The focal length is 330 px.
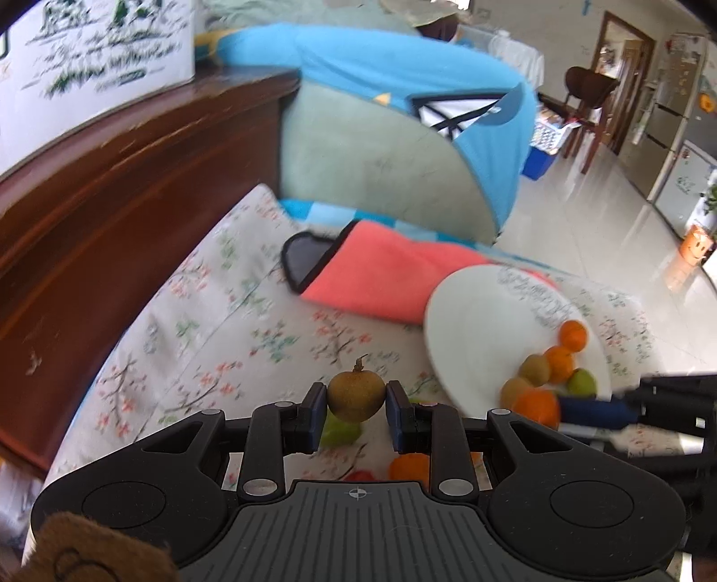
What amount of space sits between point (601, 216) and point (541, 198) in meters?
0.462

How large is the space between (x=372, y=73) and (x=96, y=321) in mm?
372

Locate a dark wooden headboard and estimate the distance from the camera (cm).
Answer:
(112,215), 18.1 cm

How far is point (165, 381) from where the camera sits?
0.230 meters

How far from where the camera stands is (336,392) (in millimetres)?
143

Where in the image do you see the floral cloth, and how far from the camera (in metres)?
(215,323), 0.278 metres

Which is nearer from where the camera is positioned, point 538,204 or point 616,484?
point 616,484

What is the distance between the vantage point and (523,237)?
3.594 ft

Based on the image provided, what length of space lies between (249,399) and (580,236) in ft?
4.863

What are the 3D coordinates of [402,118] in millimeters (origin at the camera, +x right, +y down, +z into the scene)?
(51, -226, 347)

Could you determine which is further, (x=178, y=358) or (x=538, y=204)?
(x=538, y=204)

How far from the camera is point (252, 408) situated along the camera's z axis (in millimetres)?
228

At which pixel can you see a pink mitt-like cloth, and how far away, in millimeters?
(386,278), 305 millimeters

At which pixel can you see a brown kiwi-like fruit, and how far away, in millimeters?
[356, 396], 141 millimeters

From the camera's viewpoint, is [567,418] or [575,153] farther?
[575,153]

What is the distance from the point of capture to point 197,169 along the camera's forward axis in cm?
25.8

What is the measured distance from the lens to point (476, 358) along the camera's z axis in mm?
274

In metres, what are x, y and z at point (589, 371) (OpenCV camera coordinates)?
(0.231, 0.062, 0.273)

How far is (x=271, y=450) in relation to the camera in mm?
76

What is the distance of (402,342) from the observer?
28.9cm

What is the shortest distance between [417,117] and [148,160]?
289mm
